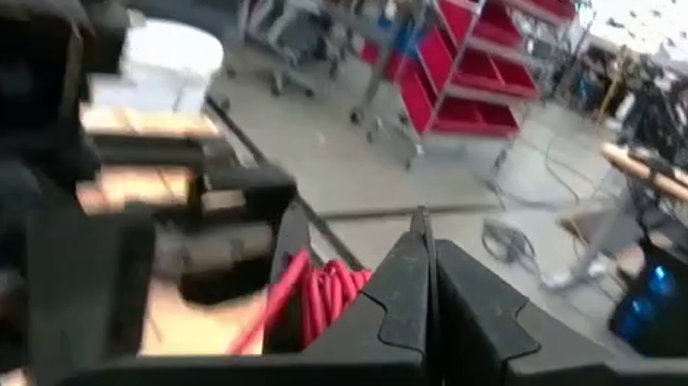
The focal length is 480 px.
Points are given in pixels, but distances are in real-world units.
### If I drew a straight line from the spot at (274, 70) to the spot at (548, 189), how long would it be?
It comes to 2.393 m.

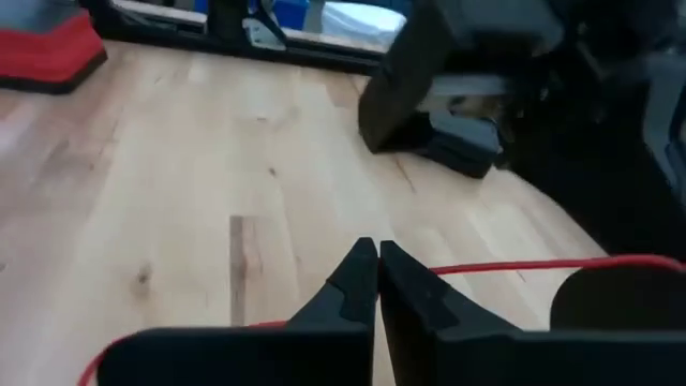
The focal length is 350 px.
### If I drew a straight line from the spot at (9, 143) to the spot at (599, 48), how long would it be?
It comes to 0.378 m.

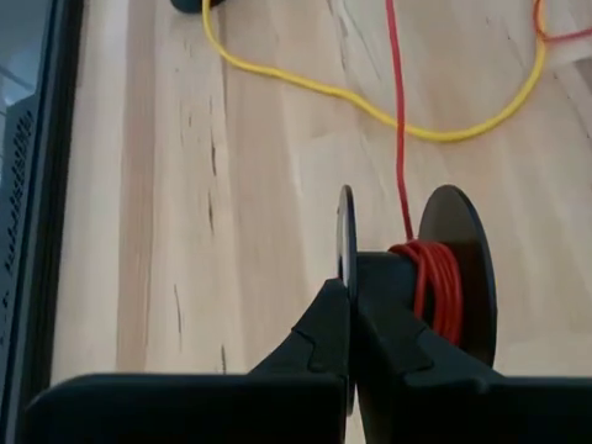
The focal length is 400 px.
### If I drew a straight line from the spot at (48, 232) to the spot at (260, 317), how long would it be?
It comes to 0.176 m.

